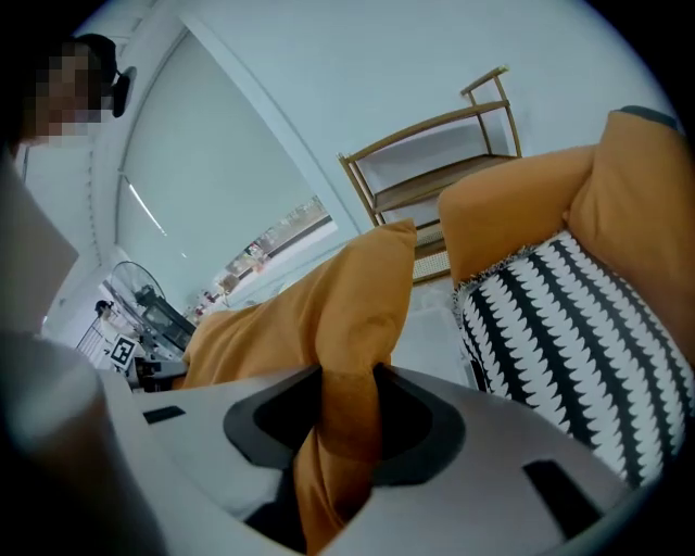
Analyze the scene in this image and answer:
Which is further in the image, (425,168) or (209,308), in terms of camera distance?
(209,308)

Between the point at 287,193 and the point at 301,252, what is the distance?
0.409 metres

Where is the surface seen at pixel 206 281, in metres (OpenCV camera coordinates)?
(-1.707, 0.034, 1.656)

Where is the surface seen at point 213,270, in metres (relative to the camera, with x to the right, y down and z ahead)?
(-1.470, -0.090, 1.525)

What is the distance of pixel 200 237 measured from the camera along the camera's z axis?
1.251m

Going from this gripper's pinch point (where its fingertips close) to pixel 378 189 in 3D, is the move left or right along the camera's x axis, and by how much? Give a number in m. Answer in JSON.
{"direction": "right", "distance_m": 0.178}

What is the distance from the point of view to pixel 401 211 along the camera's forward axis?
0.859 meters

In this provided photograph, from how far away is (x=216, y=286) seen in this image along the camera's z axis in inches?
65.16

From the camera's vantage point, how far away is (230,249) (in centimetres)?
131.4

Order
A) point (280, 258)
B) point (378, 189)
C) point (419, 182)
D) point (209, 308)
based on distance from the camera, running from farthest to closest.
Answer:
point (209, 308)
point (280, 258)
point (378, 189)
point (419, 182)

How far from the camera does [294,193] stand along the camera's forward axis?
3.231 ft

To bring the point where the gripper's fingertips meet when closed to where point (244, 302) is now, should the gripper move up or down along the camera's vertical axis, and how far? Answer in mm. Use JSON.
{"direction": "down", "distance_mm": 192}

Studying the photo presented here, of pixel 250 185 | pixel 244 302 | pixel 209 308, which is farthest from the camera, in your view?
pixel 209 308

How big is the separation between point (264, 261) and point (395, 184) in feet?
4.056

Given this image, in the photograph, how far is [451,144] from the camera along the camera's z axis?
1.933 ft

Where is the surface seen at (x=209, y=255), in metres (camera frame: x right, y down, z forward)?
(-1.408, -0.240, 1.388)

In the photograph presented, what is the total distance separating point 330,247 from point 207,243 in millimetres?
1264

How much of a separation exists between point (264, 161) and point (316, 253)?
2.303 feet

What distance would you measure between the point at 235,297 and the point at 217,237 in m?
0.631

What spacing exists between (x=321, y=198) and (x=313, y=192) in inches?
7.04

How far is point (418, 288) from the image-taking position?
814mm

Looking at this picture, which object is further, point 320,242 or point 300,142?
point 320,242

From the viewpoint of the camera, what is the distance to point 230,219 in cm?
112.5

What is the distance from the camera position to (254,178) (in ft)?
3.019

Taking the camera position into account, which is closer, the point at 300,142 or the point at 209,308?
the point at 300,142

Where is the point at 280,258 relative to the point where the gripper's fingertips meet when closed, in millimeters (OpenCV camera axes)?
(-522, -215, 1160)

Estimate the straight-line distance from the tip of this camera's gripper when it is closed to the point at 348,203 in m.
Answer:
0.893
